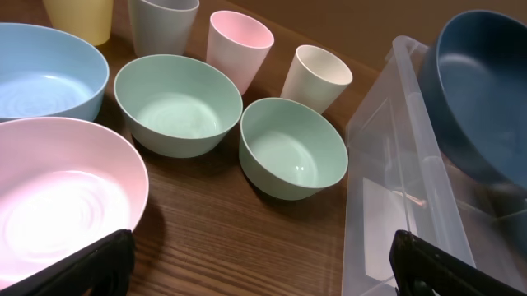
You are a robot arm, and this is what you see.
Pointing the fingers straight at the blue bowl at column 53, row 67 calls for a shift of 0.213m left and 0.029m up.
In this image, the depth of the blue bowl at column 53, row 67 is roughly 0.268m.
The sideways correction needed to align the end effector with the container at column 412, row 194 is 0.099m right.
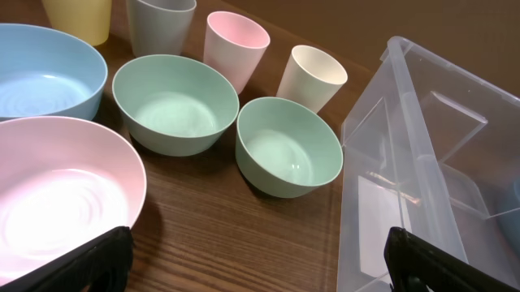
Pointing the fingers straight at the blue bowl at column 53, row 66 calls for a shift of 0.213m left and 0.029m up.
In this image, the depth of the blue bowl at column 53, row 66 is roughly 0.268m.
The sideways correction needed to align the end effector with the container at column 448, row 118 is 0.265m right.
